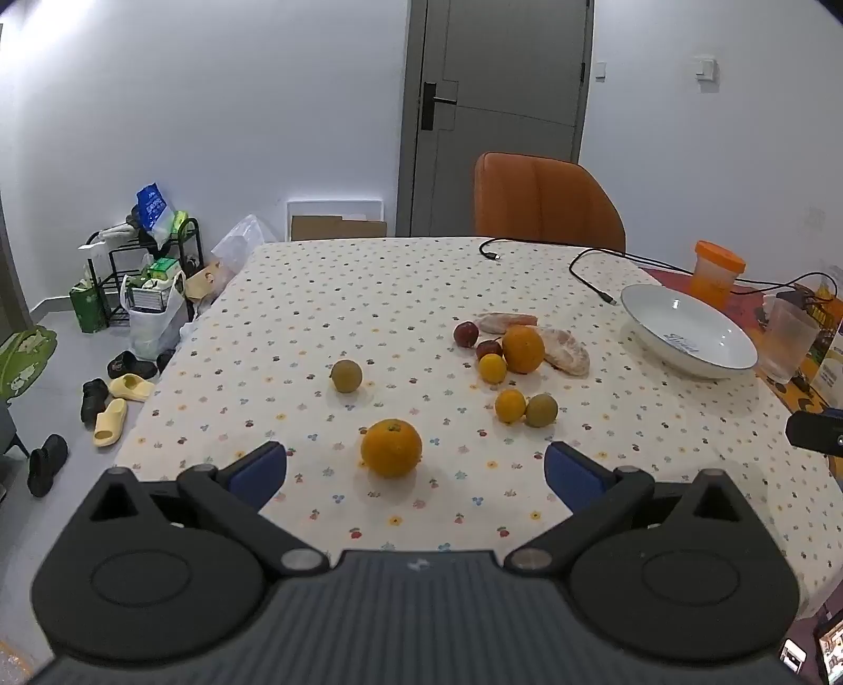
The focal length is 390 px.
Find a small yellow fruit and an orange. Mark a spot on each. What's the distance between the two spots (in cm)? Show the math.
Small yellow fruit: at (510, 405), depth ≈ 30.2 cm
Orange: at (390, 448), depth ≈ 24.4 cm
Gap across the image ≈ 9.2 cm
Depth gap = 30.2 − 24.4 = 5.8 cm
Distance = √(gap across the image² + depth gap²) = √(9.2² + 5.8²) = 10.9 cm
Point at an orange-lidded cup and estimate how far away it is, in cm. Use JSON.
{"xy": [718, 267], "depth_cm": 51.3}
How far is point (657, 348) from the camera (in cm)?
38.3
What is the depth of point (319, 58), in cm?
135.4
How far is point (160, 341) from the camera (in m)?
1.484
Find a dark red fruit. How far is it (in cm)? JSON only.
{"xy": [467, 334], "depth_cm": 39.0}
